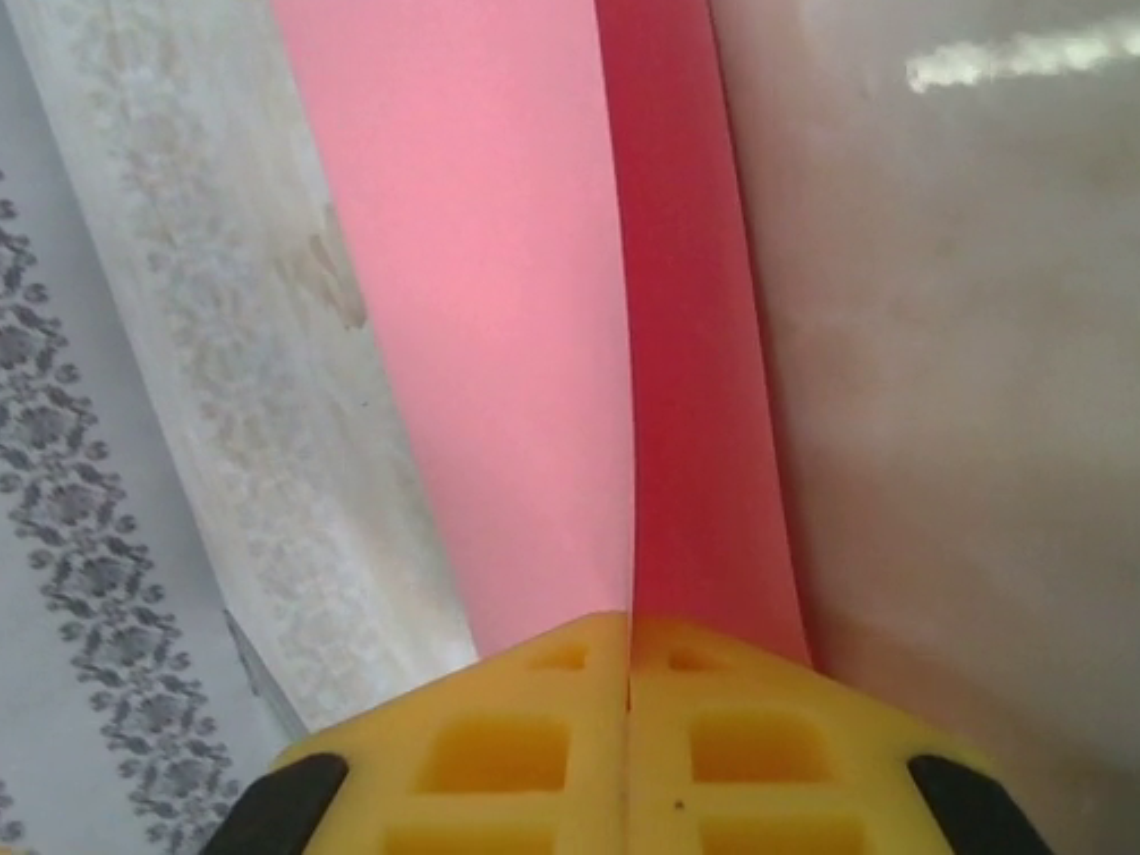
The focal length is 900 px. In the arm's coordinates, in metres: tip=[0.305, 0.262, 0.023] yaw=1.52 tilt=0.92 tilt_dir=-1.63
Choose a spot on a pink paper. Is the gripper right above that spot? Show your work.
Pink paper: at (434, 5)
Going straight down, the gripper lands at: (736, 596)
Gap right in the picture ≈ -0.049 m
Gap up in the picture ≈ 0.061 m
Picture right, in the arm's axes = (cos(yaw), sin(yaw)) = (cos(1.52), sin(1.52)) = (0.051, 0.999)
Picture up, in the arm's axes = (-sin(yaw), cos(yaw)) = (-0.999, 0.051)
Move = gap right × picture right + gap up × picture up = -0.049 × (0.051, 0.999) + 0.061 × (-0.999, 0.051) = (-0.063, -0.046) m
Target = tip + move = (0.305, 0.262) + (-0.063, -0.046) = (0.242, 0.216) m
Distance to move = √((-0.063)² + (-0.046)²) = 0.078 m
Lined up (within 0.02 m)? 0.078 ≥ 0.02, so no
